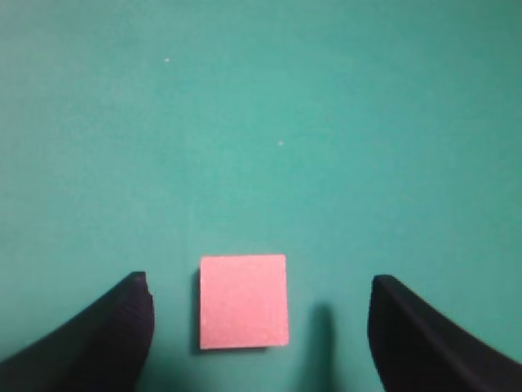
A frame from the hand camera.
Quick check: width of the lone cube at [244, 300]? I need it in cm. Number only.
3.2
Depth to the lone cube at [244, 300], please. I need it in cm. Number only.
14.5
